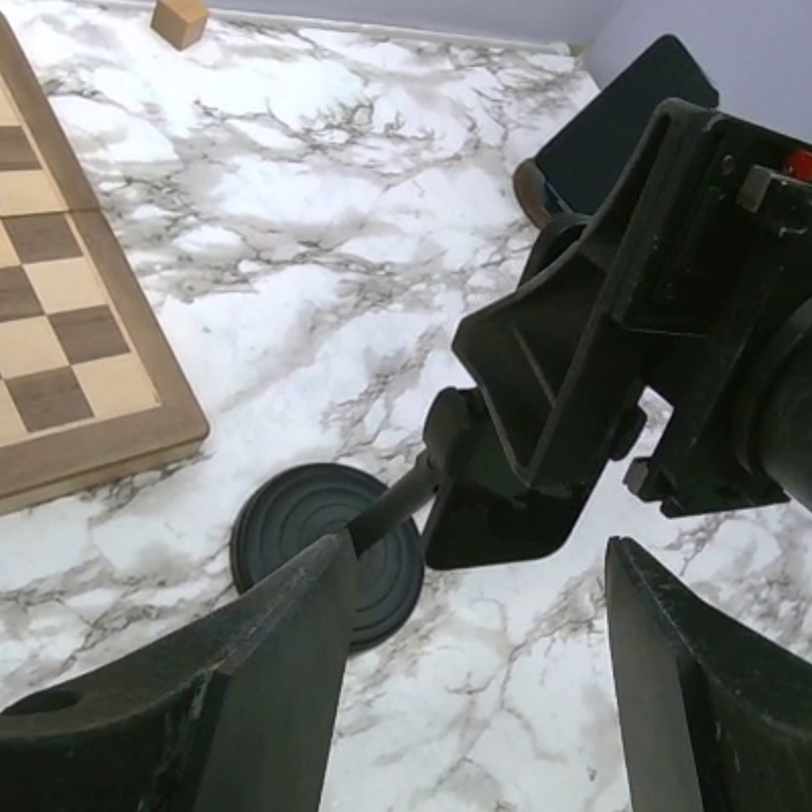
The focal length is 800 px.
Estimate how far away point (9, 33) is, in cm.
45.3
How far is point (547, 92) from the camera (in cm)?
78.9
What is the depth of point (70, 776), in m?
0.055
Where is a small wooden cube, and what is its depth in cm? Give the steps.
Pixel: (179, 15)
Endpoints: (161, 36), (197, 0)
Span in the image = √((197 - 161)² + (36 - 0)²) = 51 px
True span ≈ 3.5 cm
Distance from the camera = focal length · true span / span in the image = 800 · 3.5 / 51 = 54.9 cm
